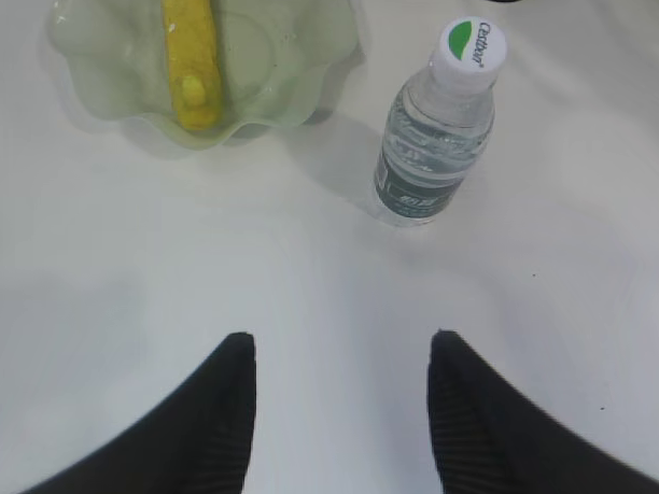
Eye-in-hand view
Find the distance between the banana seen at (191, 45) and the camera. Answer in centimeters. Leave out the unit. 39.4
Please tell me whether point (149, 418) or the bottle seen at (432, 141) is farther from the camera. bottle seen at (432, 141)
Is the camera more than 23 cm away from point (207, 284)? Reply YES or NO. YES
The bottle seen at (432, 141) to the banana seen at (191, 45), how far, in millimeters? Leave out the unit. 215
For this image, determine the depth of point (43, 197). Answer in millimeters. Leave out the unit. 397
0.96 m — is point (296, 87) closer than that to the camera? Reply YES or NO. YES
